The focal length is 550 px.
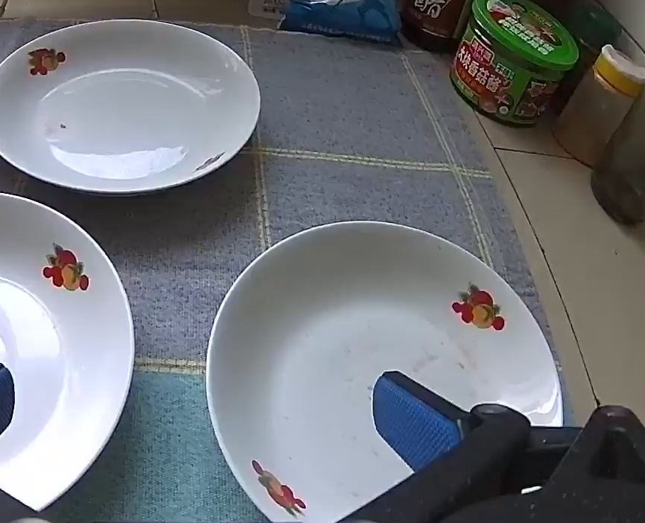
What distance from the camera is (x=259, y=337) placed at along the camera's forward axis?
0.266m

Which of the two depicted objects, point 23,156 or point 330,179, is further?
point 330,179

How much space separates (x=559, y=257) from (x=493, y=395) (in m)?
0.142

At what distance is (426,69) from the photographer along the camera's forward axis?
480mm

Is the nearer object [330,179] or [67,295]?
[67,295]

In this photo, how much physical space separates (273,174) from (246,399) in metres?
0.160

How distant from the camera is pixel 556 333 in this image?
0.339 m

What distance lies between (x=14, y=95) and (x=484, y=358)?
13.19 inches

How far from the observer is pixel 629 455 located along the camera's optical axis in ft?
0.258

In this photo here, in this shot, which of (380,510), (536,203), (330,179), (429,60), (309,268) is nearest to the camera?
(380,510)

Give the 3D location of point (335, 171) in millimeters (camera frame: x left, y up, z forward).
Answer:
(-10, 59, 370)

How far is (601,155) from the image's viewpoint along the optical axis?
437 millimetres

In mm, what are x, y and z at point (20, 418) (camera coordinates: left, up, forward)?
(132, -73, 218)

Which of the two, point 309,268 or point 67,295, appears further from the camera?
point 309,268

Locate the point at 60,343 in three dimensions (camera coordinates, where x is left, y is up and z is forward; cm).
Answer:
(12.3, -4.1, 24.4)

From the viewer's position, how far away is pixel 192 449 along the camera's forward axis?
240mm

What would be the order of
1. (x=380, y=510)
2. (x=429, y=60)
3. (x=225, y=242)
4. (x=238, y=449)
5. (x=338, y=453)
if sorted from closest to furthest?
(x=380, y=510) → (x=238, y=449) → (x=338, y=453) → (x=225, y=242) → (x=429, y=60)

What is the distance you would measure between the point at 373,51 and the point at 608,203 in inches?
9.63

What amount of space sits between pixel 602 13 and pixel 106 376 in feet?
1.627

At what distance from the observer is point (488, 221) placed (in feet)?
1.240

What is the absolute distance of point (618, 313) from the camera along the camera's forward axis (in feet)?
1.199

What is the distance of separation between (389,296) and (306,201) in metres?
0.083

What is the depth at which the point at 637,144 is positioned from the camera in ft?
1.265
